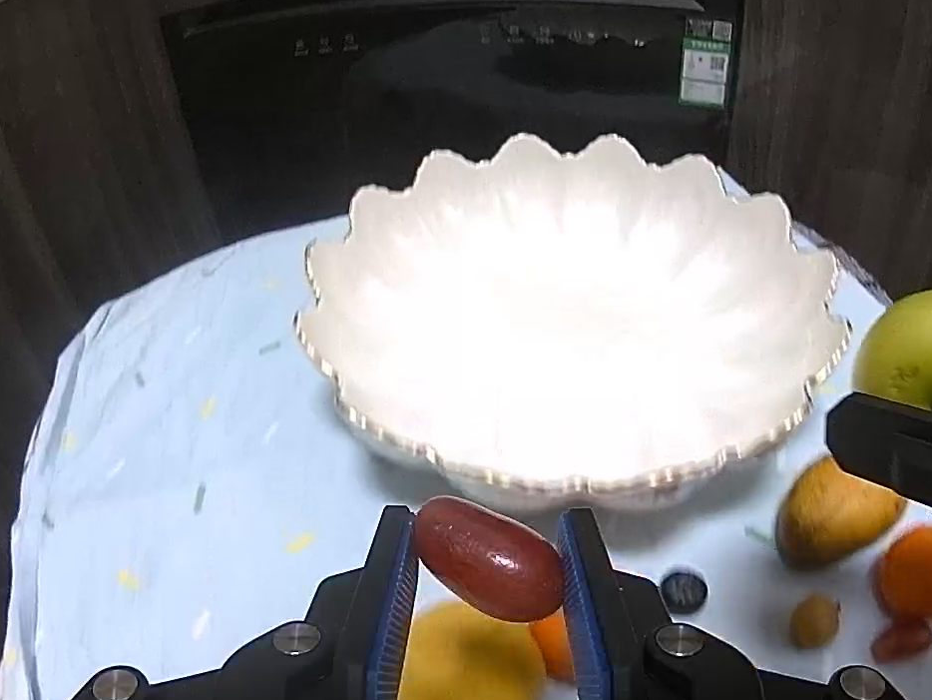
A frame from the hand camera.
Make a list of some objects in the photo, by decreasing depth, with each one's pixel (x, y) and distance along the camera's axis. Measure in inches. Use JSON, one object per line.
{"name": "white scalloped bowl", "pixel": [531, 326], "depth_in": 14.3}
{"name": "blueberry", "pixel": [684, 591], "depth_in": 9.2}
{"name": "small brown fruit", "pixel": [827, 514], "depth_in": 9.1}
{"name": "small brown fruit", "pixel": [814, 622], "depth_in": 8.2}
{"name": "orange fruit", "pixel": [550, 634], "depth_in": 8.1}

